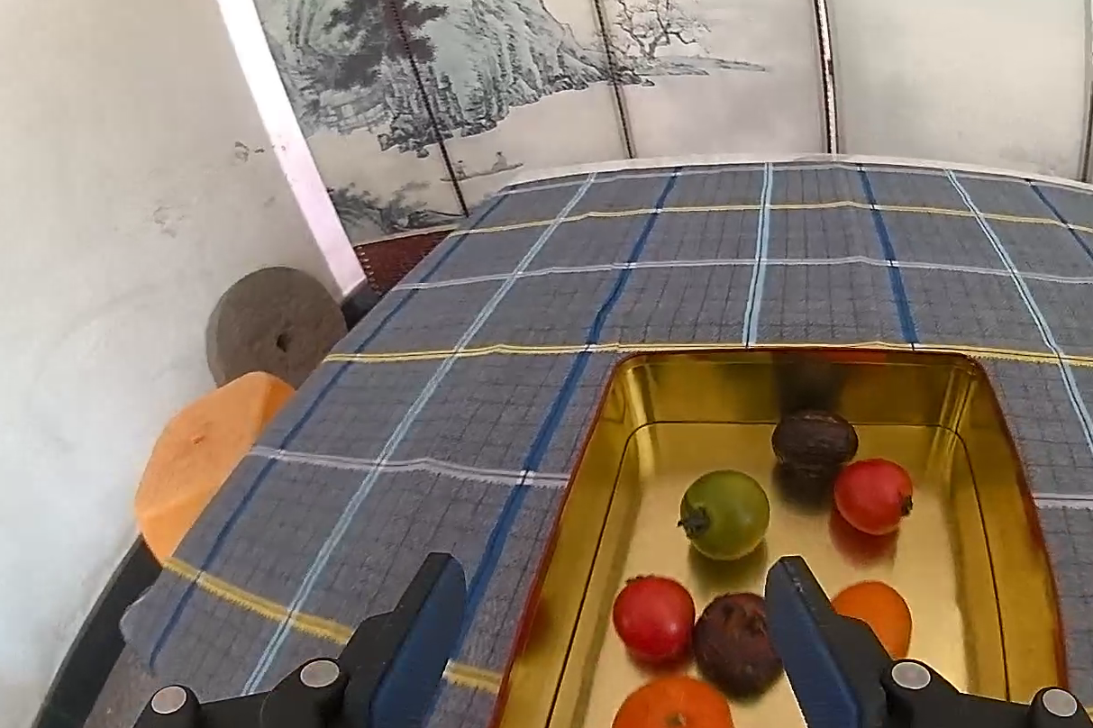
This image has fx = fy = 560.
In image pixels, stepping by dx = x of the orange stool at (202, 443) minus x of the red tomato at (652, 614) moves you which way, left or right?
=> Left.
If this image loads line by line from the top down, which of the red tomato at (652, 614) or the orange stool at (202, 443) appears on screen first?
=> The orange stool.
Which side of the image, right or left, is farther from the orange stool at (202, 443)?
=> Right.
